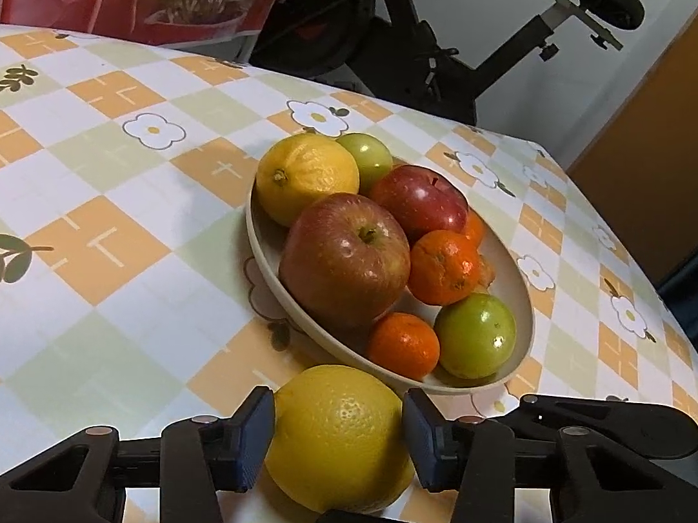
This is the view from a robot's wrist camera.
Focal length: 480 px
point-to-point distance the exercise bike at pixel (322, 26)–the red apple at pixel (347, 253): 126.6 cm
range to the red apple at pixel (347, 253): 20.7 cm
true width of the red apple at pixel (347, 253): 5.9 cm
